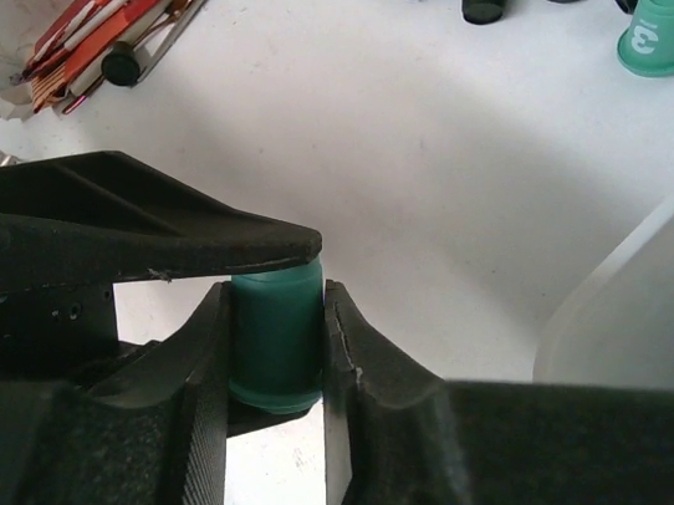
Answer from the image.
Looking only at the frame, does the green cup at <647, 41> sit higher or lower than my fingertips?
higher
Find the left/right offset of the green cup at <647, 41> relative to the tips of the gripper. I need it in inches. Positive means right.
+7.2
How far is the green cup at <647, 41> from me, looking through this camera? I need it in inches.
9.2
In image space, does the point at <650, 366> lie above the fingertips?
no
